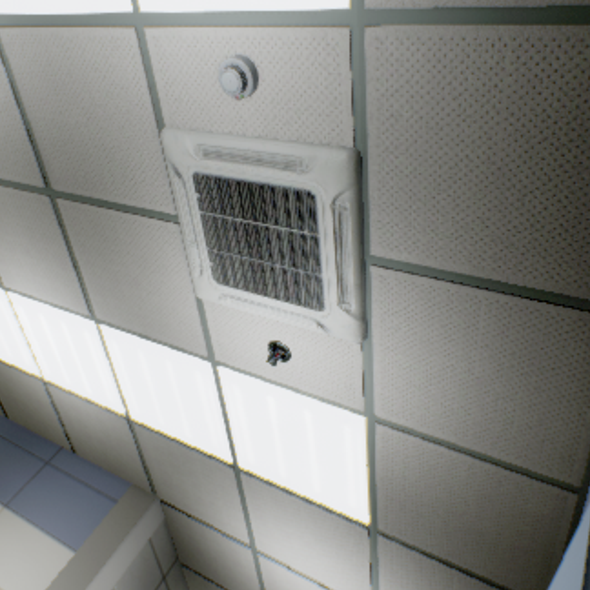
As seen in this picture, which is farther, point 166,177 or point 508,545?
point 508,545

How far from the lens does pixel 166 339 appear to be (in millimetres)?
3680

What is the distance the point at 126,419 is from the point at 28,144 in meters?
2.34

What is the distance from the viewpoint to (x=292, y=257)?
8.75 ft

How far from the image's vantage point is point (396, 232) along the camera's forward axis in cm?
239

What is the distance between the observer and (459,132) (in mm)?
2019

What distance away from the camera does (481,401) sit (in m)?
2.72

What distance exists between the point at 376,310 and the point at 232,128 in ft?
3.41

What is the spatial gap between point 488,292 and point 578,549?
1.45m

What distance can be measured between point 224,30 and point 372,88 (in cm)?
64

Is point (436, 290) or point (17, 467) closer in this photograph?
point (436, 290)

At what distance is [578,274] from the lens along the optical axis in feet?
7.02

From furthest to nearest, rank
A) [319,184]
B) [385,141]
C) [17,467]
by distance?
[17,467]
[319,184]
[385,141]

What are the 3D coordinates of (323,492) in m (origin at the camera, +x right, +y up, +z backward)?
(0.16, -1.21, -3.81)

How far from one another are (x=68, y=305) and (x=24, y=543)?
2.29 m

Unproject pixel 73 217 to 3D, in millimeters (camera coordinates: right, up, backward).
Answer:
(-1348, 477, -3405)

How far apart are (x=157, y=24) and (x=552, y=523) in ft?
9.53

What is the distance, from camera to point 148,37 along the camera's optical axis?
2.38 m

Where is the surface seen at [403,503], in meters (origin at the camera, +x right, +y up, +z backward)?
(0.59, -1.15, -3.46)

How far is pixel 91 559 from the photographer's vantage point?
15.6 feet

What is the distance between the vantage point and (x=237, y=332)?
10.8 feet

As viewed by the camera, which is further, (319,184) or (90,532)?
(90,532)

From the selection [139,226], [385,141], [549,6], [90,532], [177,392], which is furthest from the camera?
[90,532]
